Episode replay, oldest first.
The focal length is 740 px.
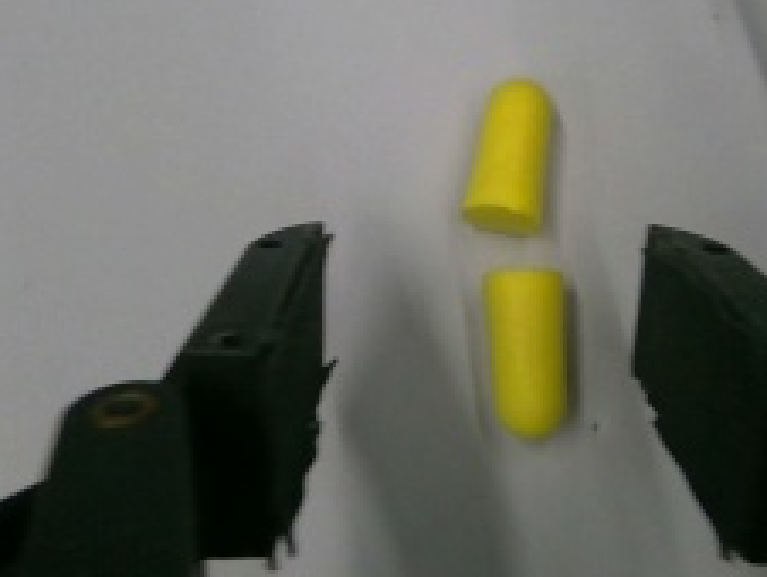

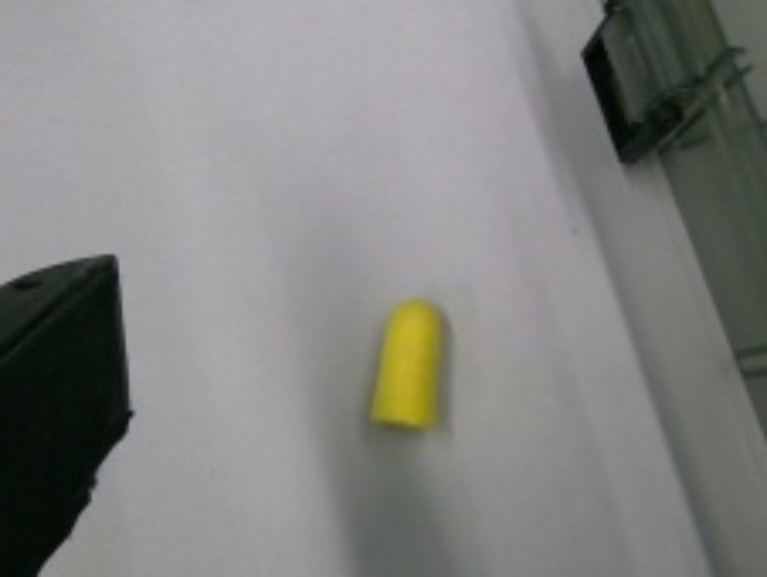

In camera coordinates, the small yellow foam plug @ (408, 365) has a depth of 14 cm.
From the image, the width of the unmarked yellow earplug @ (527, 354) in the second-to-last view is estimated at 1 cm.
